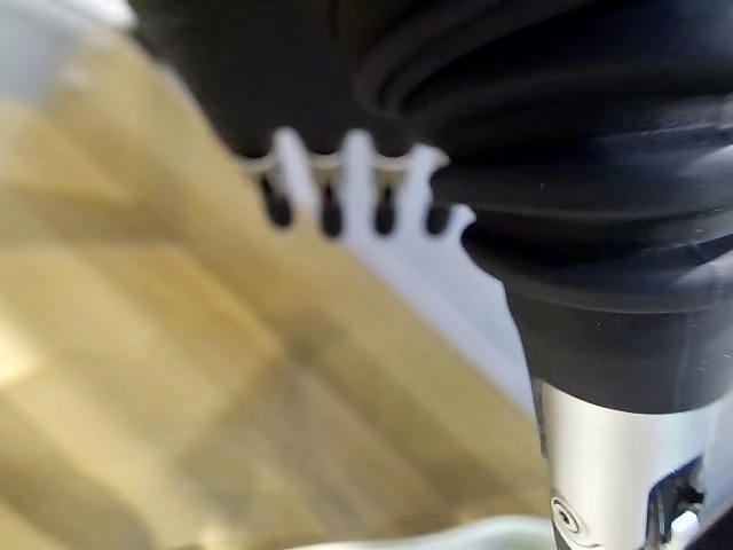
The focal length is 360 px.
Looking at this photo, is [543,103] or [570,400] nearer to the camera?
[543,103]

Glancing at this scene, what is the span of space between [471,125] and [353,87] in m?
0.03

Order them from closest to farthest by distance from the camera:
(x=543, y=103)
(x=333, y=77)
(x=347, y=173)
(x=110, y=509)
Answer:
(x=543, y=103) < (x=333, y=77) < (x=110, y=509) < (x=347, y=173)

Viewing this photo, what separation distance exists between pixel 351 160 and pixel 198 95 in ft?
0.73

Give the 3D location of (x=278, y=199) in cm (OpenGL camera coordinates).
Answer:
(-3.7, 3.7, -14.0)

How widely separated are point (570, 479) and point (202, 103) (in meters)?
0.14

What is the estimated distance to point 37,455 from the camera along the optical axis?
175mm

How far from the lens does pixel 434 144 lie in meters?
0.07

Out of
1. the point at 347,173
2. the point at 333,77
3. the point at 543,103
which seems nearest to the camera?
the point at 543,103

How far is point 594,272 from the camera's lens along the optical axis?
6.4cm

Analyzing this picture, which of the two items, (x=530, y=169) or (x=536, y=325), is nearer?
(x=530, y=169)

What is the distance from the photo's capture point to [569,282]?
6.6cm

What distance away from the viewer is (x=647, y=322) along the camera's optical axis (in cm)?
7.0

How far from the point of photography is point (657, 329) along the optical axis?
0.07 metres

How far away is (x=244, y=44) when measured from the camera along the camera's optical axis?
7.2 centimetres

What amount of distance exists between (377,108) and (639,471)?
10.4 centimetres

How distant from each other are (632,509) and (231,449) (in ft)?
0.67

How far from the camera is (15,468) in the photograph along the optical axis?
0.548 feet

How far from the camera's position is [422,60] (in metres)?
0.06

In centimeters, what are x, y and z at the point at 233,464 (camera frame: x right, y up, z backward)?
(-8.5, -10.1, -21.6)

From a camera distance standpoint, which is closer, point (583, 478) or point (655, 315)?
point (655, 315)

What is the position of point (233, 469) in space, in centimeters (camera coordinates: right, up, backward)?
(-8.4, -10.4, -21.4)
